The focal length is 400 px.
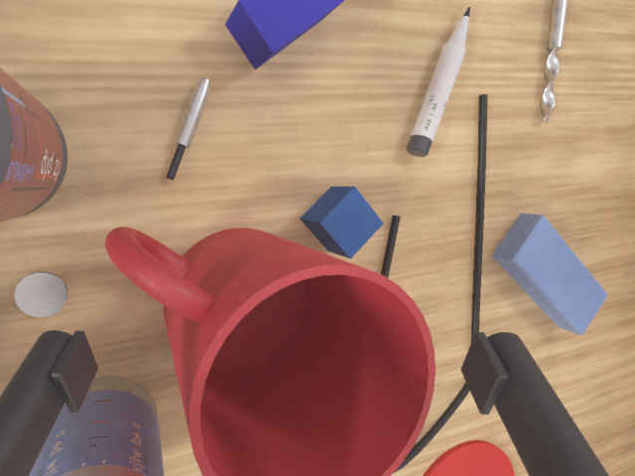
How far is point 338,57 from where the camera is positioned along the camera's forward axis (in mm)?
226

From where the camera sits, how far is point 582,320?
314 mm

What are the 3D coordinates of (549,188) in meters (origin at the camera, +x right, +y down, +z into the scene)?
(0.167, -0.036, 0.310)

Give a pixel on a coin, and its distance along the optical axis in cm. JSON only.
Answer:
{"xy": [41, 294], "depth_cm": 17.5}

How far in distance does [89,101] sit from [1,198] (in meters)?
0.093

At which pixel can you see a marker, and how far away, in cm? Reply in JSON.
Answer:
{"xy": [439, 90], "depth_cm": 24.3}

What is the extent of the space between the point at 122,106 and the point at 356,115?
0.127 m

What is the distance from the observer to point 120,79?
7.08 inches

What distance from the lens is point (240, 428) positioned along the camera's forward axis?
16.1 centimetres

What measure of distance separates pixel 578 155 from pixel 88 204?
0.335 metres

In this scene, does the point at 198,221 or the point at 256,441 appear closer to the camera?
the point at 256,441

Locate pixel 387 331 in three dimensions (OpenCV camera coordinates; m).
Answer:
(0.026, 0.036, 0.158)

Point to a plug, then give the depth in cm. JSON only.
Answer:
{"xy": [190, 124], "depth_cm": 18.9}

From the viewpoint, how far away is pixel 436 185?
10.48 inches

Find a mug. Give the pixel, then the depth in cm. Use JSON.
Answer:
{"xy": [289, 357], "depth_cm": 22.0}

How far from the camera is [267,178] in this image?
8.54 inches

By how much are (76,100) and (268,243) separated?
11.3 centimetres

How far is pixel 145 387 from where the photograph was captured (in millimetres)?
203

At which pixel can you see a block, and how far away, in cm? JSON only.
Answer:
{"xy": [342, 220], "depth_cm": 20.9}

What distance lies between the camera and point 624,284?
36.2cm
